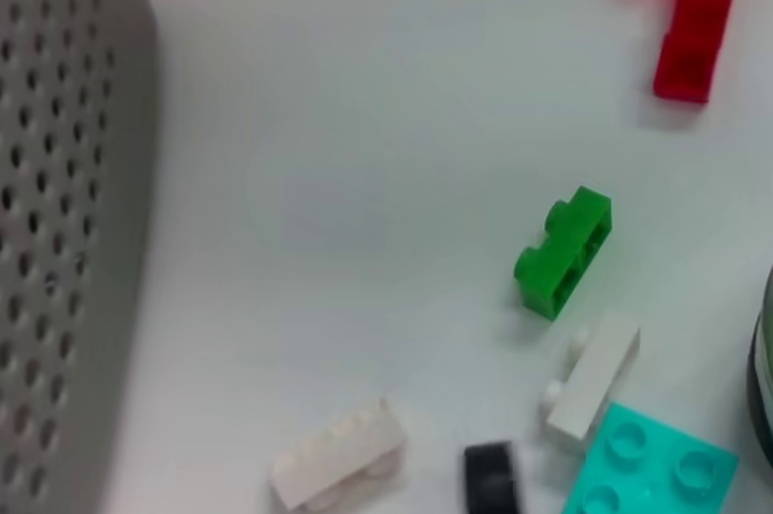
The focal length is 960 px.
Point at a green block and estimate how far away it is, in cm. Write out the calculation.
Location: (548, 270)
Endpoints: (527, 304), (596, 194)
Size in the image = √((596 - 527)² + (304 - 194)²) = 130 px
Actual size ≈ 3.4 cm
Depth = focal length · actual size / size in the image = 960 · 3.4 / 130 = 25.1 cm
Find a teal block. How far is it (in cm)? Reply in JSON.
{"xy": [643, 503], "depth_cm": 21.6}
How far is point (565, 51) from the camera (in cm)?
28.6
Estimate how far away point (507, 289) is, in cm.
25.3
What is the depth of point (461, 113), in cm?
28.0
